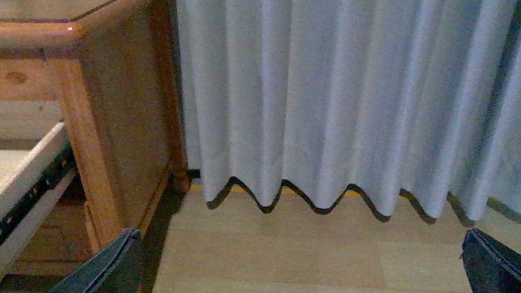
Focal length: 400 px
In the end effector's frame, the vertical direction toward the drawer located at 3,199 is down.
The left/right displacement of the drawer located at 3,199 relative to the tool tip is 28 cm to the left.
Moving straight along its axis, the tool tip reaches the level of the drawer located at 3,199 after 24 cm.
